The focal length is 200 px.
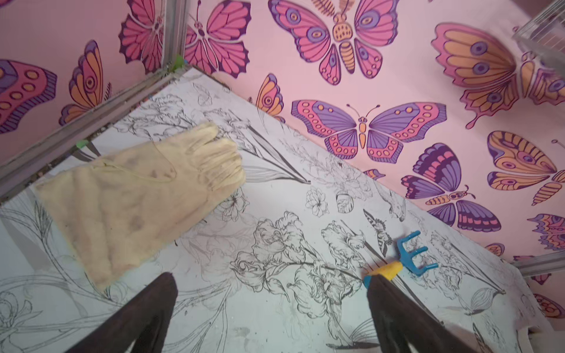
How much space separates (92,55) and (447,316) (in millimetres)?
734

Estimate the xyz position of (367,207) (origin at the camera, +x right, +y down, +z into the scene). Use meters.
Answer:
(0.219, 0.074, 0.455)

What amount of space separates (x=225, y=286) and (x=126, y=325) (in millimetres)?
195

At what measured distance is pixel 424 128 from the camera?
0.456 m

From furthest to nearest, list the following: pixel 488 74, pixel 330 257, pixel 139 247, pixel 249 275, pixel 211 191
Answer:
pixel 488 74 → pixel 330 257 → pixel 211 191 → pixel 249 275 → pixel 139 247

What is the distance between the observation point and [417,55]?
1.235 feet

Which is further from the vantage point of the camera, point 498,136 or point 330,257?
point 498,136

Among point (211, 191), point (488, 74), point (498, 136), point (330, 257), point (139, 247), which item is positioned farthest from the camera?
point (498, 136)

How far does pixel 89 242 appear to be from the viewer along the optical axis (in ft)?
0.659

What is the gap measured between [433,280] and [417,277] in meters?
0.051

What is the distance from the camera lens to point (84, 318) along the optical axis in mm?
177

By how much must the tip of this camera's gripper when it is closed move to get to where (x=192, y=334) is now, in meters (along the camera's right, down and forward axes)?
(-0.082, 0.105, 0.108)

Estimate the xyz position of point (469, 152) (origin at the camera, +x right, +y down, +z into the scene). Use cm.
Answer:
(46.9, -4.6, 47.0)

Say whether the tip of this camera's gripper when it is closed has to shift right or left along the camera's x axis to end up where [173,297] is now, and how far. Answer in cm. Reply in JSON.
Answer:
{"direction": "left", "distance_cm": 4.7}

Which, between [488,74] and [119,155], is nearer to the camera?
[119,155]

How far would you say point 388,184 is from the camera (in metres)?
0.573

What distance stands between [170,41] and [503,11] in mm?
602

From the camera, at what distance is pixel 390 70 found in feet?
1.313

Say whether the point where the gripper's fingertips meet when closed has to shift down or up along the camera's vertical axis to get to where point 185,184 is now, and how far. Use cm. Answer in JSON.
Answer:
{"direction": "up", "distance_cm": 3.6}

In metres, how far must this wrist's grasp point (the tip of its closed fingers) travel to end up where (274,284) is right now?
0.194

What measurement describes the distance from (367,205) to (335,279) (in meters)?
0.206

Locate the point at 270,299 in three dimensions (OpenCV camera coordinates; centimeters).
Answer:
(-0.3, 15.2, 25.5)

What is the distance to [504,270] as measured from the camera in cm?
57.6

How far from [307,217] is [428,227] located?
392mm

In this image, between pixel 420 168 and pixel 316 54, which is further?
pixel 420 168

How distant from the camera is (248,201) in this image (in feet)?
1.053

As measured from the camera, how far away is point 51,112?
27.1 cm
